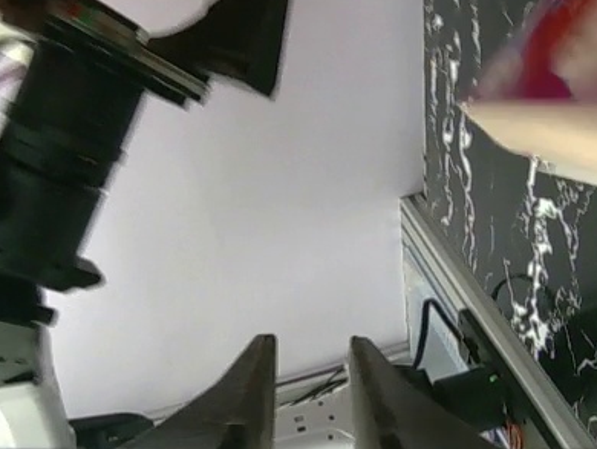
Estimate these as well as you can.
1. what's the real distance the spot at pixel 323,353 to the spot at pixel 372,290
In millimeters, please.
around 139 mm
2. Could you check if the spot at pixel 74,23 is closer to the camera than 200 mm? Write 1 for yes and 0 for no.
0
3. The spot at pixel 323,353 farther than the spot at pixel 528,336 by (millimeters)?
around 436 mm
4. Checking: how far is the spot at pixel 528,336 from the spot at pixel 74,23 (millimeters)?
around 435 mm
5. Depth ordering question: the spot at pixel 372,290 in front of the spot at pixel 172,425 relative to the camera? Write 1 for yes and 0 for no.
0
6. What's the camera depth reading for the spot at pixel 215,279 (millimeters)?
around 827 mm
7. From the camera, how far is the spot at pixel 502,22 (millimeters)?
around 442 mm
